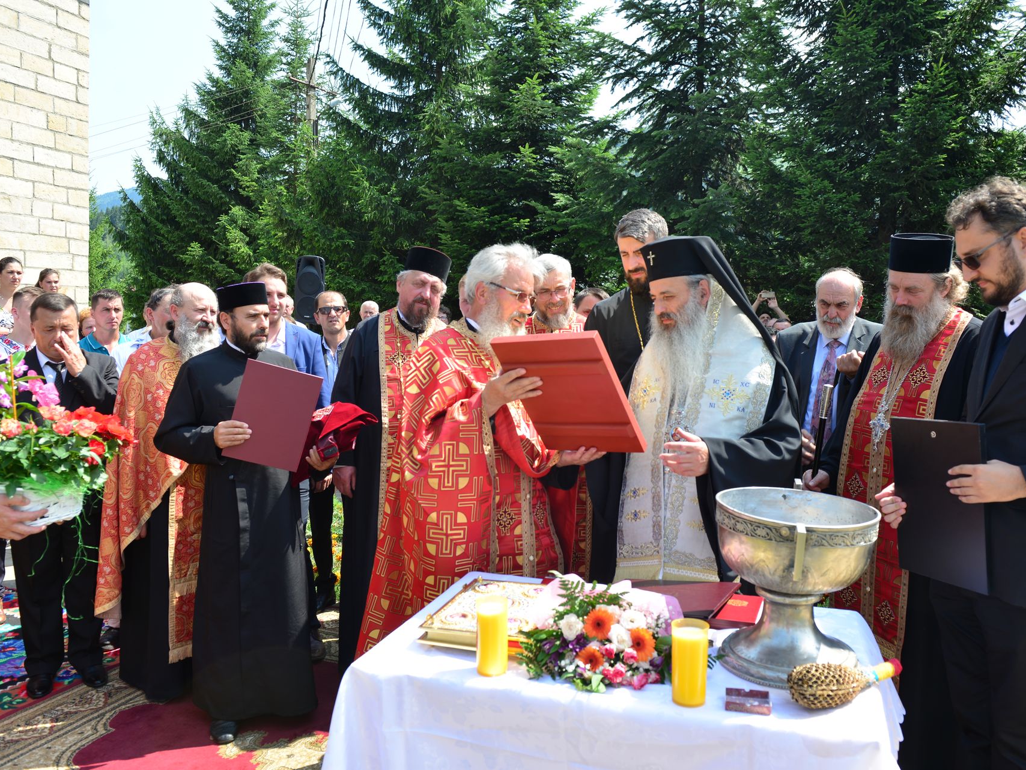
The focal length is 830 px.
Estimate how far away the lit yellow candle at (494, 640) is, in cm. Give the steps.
Edge pixels: (492, 595), (492, 676)
Physical size ≈ 19.6 cm
Apparent size = 676 − 595 = 81 px
Depth = focal length × physical size / apparent size = 830 × 19.6 / 81 = 200.8 cm
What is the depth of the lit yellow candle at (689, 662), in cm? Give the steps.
Edge pixels: (689, 618), (689, 706)
Physical size ≈ 20.3 cm
Apparent size = 706 − 618 = 88 px
Depth = focal length × physical size / apparent size = 830 × 20.3 / 88 = 191.5 cm
